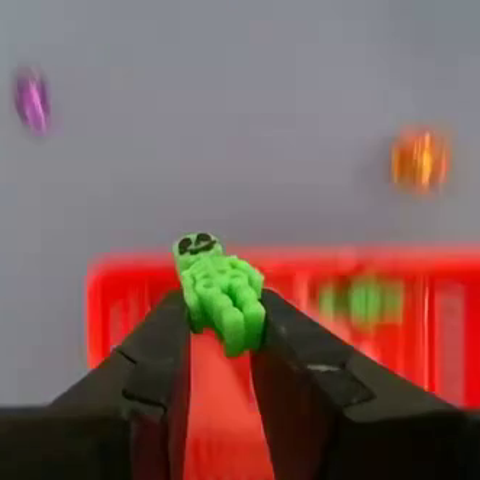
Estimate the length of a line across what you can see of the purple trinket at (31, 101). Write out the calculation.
Real size ≈ 2.5 cm
Edge pixels: (31, 70), (31, 129)
Size in the image = 129 − 70 = 59 px
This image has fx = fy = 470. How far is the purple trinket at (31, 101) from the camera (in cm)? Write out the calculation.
Distance from the camera = focal length × real size / size in the image = 470 × 2.5 / 59 = 19.9 cm
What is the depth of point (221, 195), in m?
0.21
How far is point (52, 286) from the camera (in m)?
0.20
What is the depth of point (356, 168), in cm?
20.7
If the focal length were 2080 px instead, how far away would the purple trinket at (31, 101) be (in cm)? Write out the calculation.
Distance from the camera = focal length × real size / size in the image = 2080 × 2.5 / 59 = 88.1 cm
